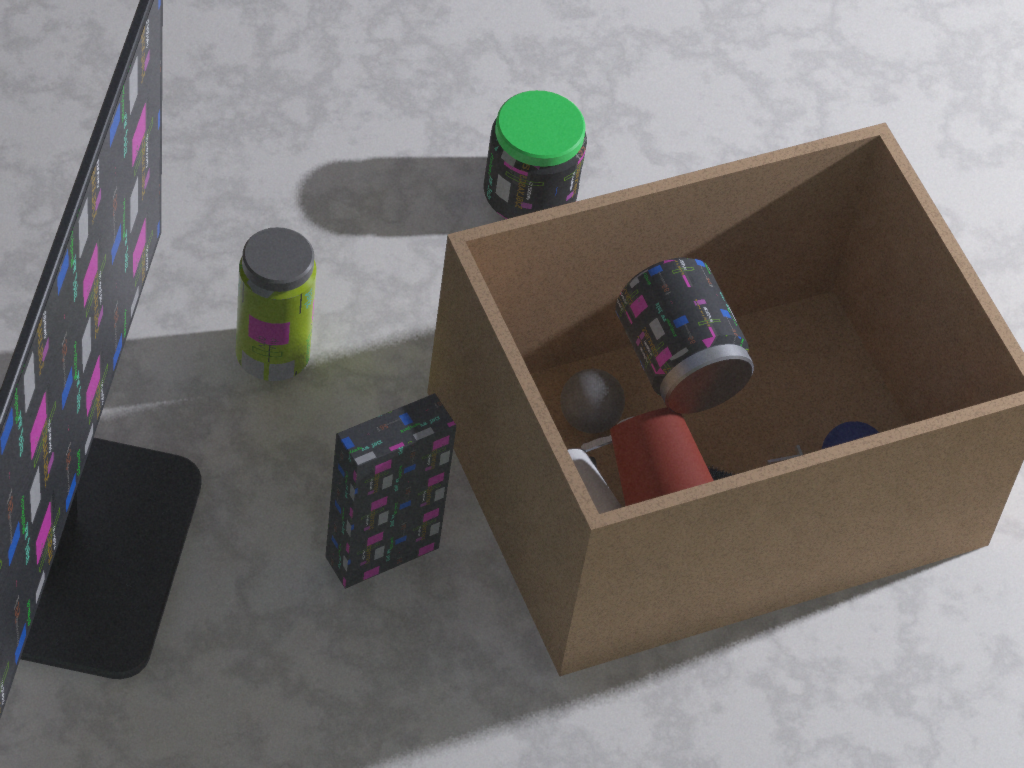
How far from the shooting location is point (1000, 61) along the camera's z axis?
2.940 meters

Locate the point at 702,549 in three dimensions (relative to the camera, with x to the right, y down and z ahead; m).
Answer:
(0.150, 0.131, 2.409)

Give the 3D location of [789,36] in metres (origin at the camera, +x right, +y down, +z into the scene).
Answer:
(0.267, -0.334, 2.932)

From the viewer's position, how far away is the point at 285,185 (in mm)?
2764

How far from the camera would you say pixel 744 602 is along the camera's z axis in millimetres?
2513

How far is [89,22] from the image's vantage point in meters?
2.856

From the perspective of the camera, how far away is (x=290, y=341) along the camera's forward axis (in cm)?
258.7

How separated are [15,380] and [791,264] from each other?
0.844 m

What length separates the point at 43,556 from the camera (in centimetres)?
234.0

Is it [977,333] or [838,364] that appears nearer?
[977,333]

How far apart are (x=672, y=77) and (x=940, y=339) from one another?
45.8cm

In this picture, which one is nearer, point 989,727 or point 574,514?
point 574,514

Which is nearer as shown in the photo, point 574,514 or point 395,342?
point 574,514

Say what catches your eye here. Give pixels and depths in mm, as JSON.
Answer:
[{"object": "box", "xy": [389, 490], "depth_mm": 2430}]

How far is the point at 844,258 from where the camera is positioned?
106.61 inches

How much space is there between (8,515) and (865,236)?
33.73 inches

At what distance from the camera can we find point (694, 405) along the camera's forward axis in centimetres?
248.7

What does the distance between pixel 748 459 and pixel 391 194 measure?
0.417 m
